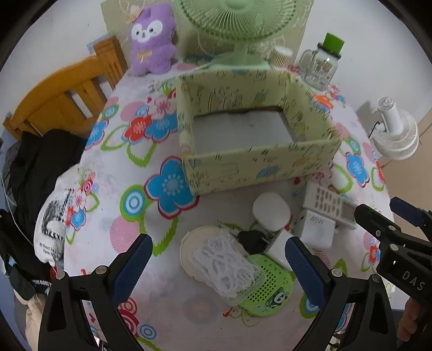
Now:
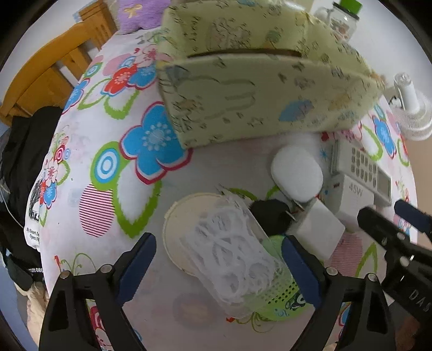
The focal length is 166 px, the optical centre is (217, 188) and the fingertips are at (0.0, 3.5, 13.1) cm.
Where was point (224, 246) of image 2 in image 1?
[220, 260]
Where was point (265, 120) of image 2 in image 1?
[247, 179]
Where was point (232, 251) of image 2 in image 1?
[225, 263]
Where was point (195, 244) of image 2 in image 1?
[201, 260]
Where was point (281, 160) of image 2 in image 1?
[259, 203]
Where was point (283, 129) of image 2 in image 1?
[262, 181]
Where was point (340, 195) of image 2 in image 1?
[303, 226]
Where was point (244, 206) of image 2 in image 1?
[232, 235]
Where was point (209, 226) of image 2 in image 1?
[209, 248]
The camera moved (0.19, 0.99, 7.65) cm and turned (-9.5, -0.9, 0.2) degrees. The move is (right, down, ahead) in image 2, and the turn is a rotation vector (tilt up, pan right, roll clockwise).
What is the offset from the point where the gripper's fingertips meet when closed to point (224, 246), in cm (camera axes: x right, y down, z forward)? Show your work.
In image 1: (220, 260)
Lens distortion: too large to triangulate
Estimated depth ≈ 12.3 cm
Right of the camera ≈ 0.5 cm
Down from the camera ≈ 4.5 cm
Offset = (right, down, depth) − fingertips = (0.5, 4.5, 12.3) − (0.0, 3.5, 13.1) = (0.5, 1.0, -0.8) cm
Is that point where the fingertips would close? yes
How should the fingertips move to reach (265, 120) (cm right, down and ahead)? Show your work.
In image 1: (247, 179)
Lens distortion: too large to triangulate
Estimated depth ≈ 12.2 cm
Right of the camera ≈ 3.9 cm
Down from the camera ≈ -5.5 cm
Offset = (right, down, depth) − fingertips = (3.9, -5.5, 12.2) − (0.0, 3.5, 13.1) = (3.9, -9.0, -0.9) cm
Is that point where the fingertips would close? no
